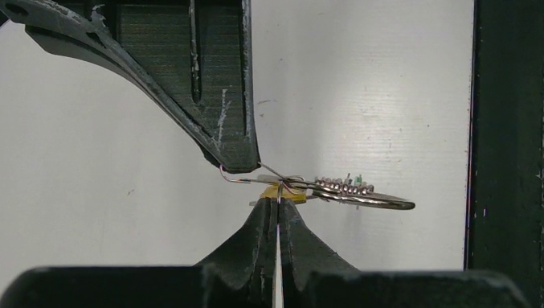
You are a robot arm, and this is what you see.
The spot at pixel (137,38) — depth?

approx. 6 in

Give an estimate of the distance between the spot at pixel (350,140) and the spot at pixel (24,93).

approx. 19 in

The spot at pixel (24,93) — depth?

approx. 21 in

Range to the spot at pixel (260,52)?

approx. 17 in

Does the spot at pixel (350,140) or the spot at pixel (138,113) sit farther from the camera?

the spot at pixel (138,113)

